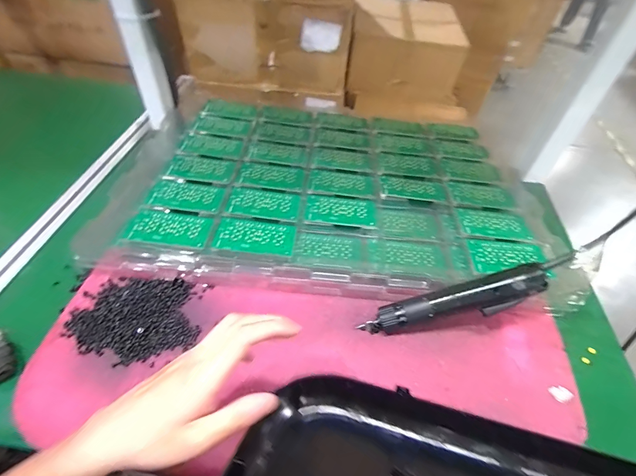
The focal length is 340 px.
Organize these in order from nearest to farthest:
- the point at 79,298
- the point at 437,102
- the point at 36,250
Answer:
the point at 79,298 → the point at 36,250 → the point at 437,102

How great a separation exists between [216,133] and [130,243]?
0.281m

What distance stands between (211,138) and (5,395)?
18.15 inches

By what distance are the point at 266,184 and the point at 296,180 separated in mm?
51

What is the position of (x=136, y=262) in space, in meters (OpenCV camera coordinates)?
(-0.239, 0.032, 0.452)

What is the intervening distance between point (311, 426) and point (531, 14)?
2.686 metres

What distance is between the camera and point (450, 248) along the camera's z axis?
0.502 metres

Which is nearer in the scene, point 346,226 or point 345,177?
point 346,226

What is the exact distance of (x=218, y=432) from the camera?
0.812 feet

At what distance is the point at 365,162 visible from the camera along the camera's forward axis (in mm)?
620

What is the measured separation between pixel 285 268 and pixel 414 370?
202mm

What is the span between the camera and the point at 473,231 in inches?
19.91

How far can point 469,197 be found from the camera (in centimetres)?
56.7

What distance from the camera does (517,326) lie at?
443mm

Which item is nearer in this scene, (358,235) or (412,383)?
(412,383)

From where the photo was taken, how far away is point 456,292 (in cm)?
41.5

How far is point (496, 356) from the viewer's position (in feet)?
1.355

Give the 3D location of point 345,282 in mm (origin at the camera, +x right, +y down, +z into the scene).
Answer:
(36, 59, 450)

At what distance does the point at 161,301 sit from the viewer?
434 mm

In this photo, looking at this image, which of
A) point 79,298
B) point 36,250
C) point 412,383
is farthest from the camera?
point 36,250

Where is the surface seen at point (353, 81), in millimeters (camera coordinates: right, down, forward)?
(171, -758, 1658)

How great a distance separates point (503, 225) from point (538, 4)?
2335 mm

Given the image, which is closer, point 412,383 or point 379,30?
point 412,383
